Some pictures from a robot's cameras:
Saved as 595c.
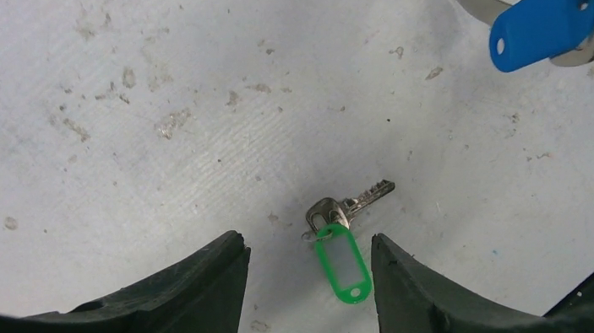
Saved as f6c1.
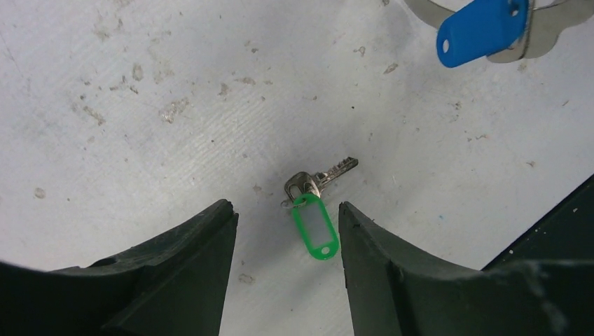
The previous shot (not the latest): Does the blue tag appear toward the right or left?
Right.
